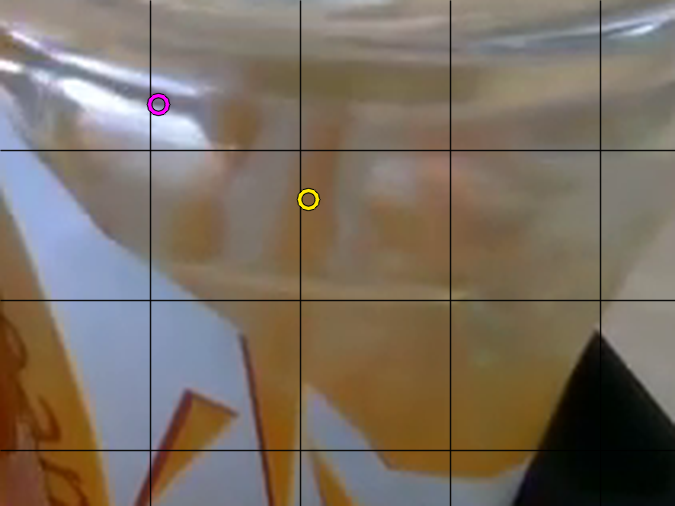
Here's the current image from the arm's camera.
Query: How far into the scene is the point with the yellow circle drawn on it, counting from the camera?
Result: Approximately 7.6 centimeters.
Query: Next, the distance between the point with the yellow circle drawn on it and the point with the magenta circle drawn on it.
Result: It's about 1.3 centimeters.
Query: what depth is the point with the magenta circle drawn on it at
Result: That's 7.3 centimeters.
